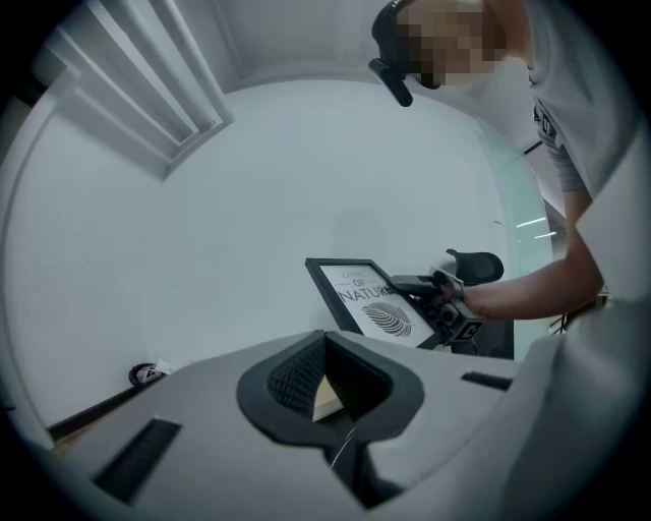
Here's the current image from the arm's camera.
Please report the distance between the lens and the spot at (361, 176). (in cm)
Looks like 71.3 cm.
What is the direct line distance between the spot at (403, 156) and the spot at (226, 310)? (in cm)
About 125.2 cm, straight-line.
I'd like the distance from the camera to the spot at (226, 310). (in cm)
Maybe 64.5 cm.
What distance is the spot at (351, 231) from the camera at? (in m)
It's about 0.683 m away.
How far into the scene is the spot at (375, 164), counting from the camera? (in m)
It's 0.721 m away.
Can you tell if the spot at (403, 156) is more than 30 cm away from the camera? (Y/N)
Y
